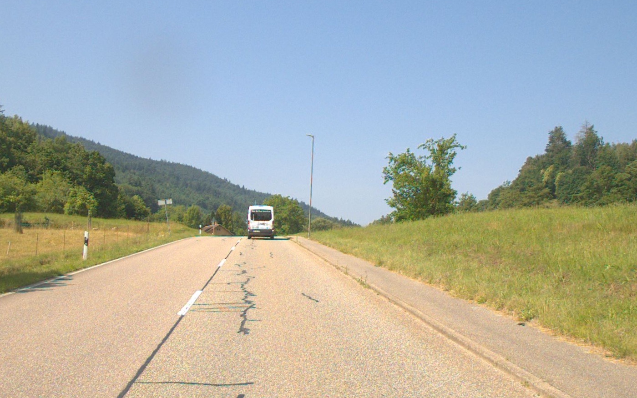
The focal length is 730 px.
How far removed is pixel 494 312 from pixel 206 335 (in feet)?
16.0

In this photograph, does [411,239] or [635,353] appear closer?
[635,353]

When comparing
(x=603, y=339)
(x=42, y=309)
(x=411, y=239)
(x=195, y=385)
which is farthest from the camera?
(x=411, y=239)

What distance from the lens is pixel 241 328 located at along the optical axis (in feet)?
35.0

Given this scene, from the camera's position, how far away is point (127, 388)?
22.1 feet

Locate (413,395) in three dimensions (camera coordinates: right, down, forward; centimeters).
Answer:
(84, 167, 653)

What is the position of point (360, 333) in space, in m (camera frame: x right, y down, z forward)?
(0.58, 1.77, 10.13)

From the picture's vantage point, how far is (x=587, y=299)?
410 inches

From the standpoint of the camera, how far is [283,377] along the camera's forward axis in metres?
7.25

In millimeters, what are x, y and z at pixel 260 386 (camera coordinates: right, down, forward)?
(-555, 1696, 6903)

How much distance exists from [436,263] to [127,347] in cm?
1139

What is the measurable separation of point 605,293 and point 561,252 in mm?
3527

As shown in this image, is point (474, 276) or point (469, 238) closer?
point (474, 276)

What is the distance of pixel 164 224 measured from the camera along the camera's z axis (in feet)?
205

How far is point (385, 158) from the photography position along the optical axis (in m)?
54.5

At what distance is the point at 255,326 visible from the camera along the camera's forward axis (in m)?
10.8

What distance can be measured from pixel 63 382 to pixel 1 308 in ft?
21.2

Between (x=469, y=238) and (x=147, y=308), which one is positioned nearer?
(x=147, y=308)

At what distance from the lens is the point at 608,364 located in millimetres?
7793

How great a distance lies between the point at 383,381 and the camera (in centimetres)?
718

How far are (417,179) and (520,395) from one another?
49.5m

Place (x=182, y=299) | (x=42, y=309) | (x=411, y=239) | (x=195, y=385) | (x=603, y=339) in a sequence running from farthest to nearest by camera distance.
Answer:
(x=411, y=239), (x=182, y=299), (x=42, y=309), (x=603, y=339), (x=195, y=385)

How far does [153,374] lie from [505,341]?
168 inches
